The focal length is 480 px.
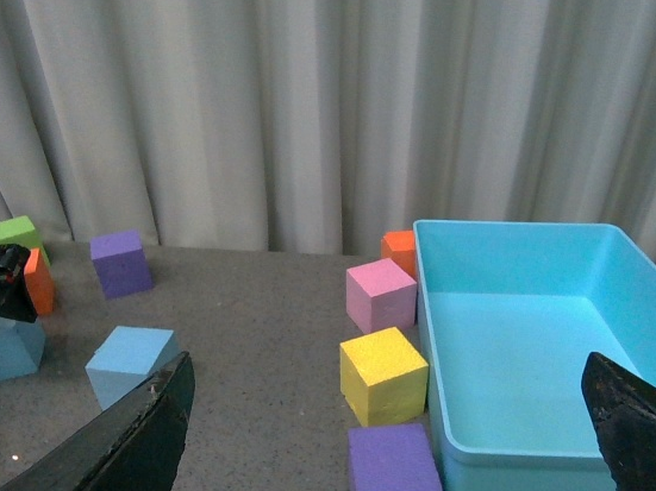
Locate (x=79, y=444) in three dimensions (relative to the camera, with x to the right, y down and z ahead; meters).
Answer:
(-0.038, 0.030, 0.071)

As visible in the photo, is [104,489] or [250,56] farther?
[250,56]

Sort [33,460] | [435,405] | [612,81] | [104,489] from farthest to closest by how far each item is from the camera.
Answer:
[612,81]
[33,460]
[435,405]
[104,489]

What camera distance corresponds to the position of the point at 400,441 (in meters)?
0.337

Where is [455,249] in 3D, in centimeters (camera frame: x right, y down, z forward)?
(15.7, 0.5, 58.2)

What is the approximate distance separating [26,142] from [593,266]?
2.523 feet

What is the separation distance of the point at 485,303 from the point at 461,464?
1.064 ft

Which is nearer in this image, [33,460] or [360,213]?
[33,460]

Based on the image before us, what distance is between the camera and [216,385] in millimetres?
474

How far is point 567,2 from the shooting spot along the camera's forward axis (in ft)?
1.829

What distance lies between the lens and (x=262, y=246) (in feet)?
2.402

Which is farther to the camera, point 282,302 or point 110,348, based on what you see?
point 282,302

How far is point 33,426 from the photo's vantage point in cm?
43.5

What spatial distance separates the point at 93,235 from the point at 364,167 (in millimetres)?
429

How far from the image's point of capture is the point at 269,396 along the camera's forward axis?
1.506 feet

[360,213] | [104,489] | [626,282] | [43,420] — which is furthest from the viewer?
[360,213]

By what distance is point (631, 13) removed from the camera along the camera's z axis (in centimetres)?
52.8

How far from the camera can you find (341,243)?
0.719m

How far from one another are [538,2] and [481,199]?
25.4 cm

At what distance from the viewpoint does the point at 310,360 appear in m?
0.502

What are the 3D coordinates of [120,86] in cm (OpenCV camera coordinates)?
(-26.5, -20.5, 61.7)

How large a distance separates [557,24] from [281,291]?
469 millimetres

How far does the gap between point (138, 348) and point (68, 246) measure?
396mm
